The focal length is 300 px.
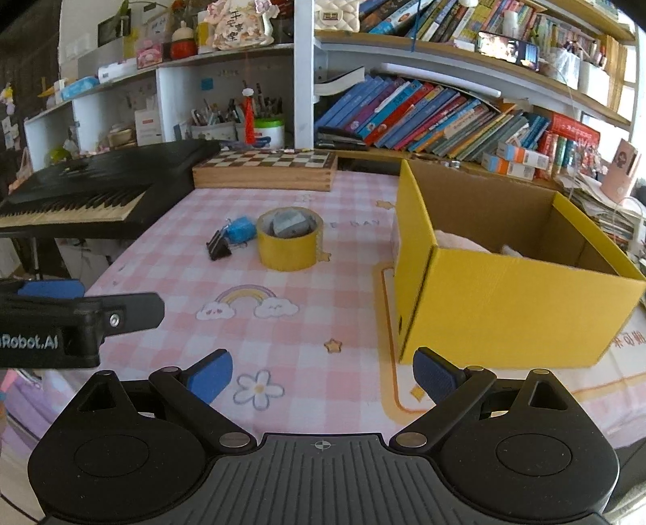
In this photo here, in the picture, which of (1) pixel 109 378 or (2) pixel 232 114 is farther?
(2) pixel 232 114

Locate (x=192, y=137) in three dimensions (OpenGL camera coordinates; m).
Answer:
(-0.405, 0.437, -0.790)

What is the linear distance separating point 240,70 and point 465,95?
674 millimetres

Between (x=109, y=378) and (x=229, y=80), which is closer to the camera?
(x=109, y=378)

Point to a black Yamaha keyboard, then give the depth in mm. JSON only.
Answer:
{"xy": [81, 194], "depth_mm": 545}

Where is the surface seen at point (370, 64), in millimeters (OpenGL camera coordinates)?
(125, 587, -663)

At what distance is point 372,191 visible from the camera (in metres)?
0.56

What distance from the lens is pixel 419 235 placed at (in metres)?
0.21

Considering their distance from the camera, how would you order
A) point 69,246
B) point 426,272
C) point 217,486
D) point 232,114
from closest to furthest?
point 217,486, point 426,272, point 232,114, point 69,246

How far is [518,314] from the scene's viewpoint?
0.19m

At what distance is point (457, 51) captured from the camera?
0.47m

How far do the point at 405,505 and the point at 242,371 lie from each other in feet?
0.72

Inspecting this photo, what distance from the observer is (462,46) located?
470mm

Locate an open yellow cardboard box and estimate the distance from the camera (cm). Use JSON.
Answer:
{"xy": [509, 299], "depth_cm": 18.6}

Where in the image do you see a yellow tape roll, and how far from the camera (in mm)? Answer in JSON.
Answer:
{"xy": [289, 241], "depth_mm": 327}

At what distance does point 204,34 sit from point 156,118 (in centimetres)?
29.4

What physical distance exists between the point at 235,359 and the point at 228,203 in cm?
33.8

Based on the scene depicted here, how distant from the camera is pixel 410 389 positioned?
226 millimetres

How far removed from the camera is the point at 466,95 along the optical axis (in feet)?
1.92

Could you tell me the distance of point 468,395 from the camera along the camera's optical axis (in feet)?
0.23

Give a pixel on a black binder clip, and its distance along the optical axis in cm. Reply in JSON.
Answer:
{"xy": [218, 245], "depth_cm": 36.2}

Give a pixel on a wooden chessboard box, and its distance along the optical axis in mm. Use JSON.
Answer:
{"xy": [265, 170], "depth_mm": 533}
